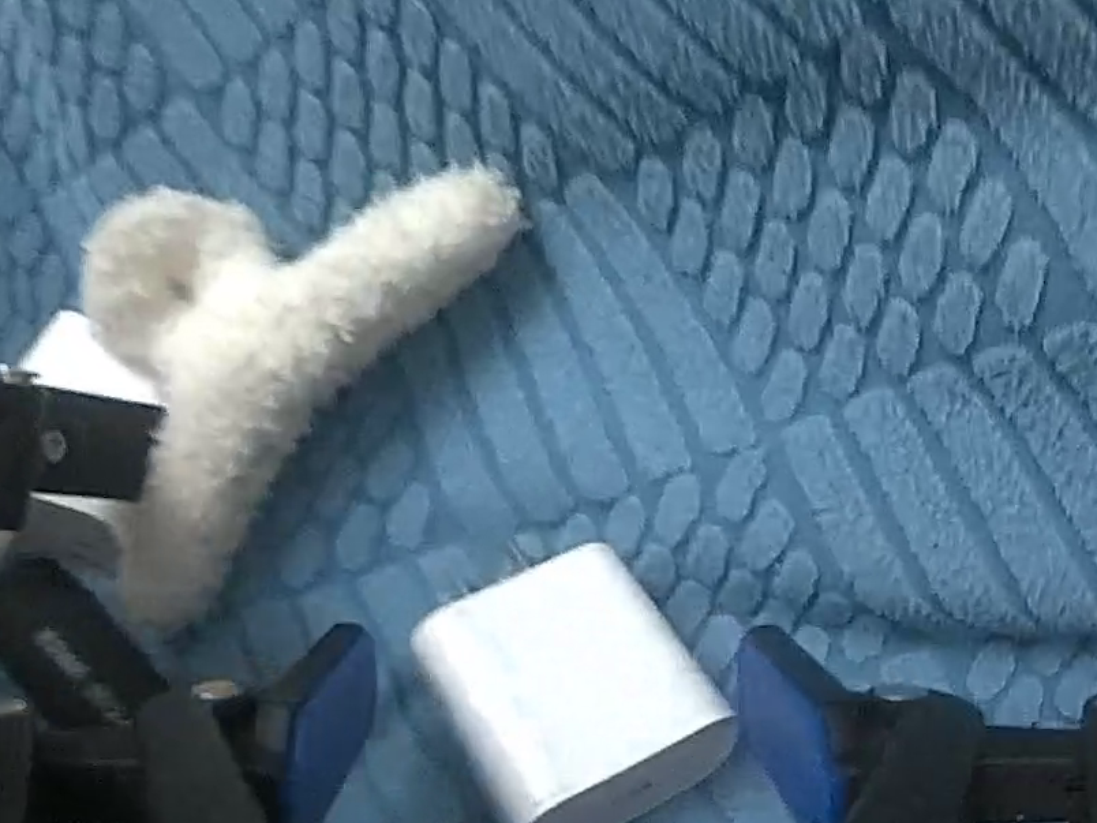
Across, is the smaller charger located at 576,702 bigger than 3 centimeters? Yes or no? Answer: Yes
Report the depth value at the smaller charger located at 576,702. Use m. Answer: 0.162 meters
